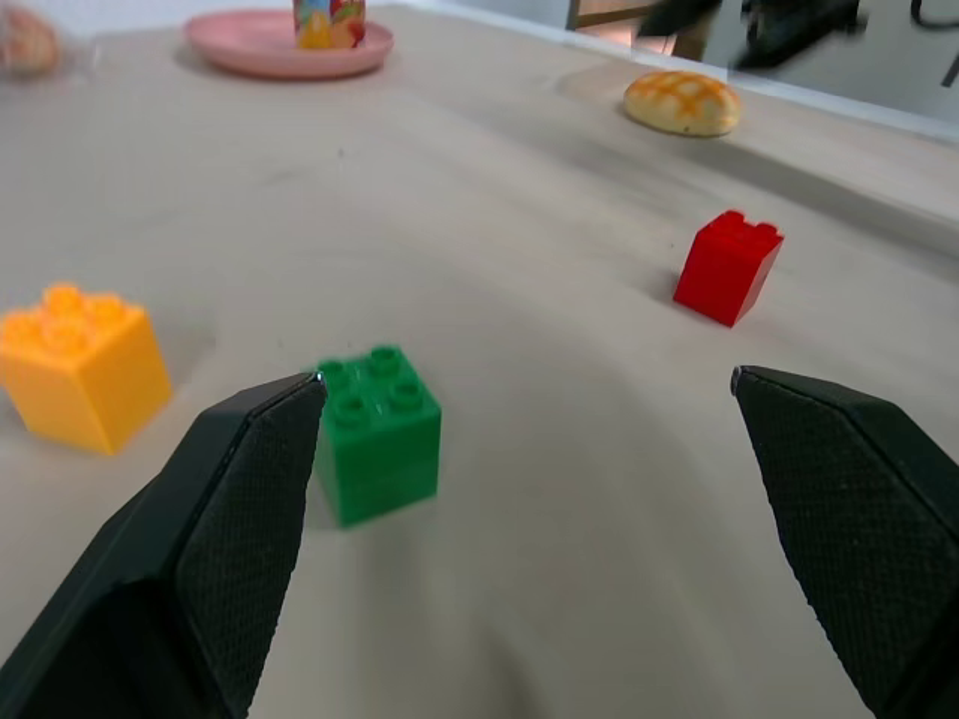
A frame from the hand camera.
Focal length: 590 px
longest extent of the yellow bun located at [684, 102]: 9.3 centimeters
